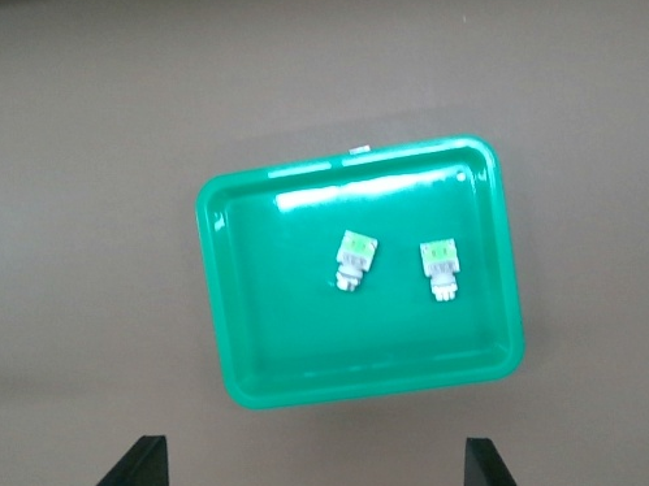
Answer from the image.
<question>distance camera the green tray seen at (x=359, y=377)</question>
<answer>56.9 cm.</answer>
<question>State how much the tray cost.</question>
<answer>I can't tell the tray's price from a photo.</answer>
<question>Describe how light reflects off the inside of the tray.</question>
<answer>A bright, glossy streak of reflected light runs along the inside near the tray's top edge.</answer>
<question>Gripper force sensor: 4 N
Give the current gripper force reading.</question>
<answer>The gripper force sensor reads 4 N.</answer>
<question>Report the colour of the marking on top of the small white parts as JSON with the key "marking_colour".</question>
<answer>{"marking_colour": "light green"}</answer>
